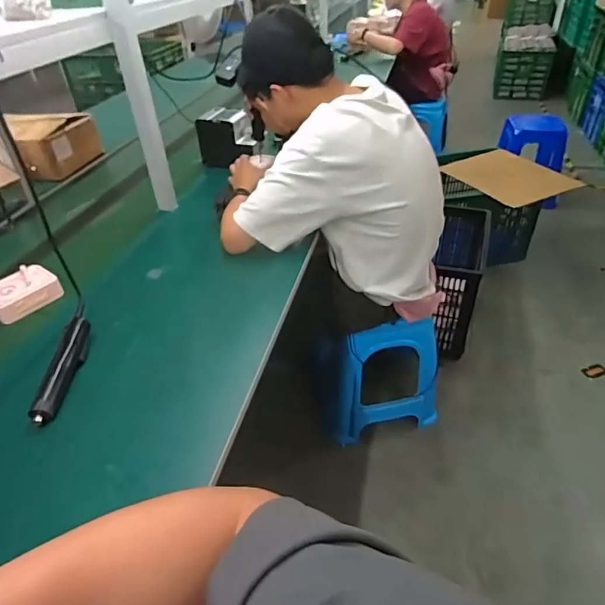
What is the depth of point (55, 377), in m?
0.735
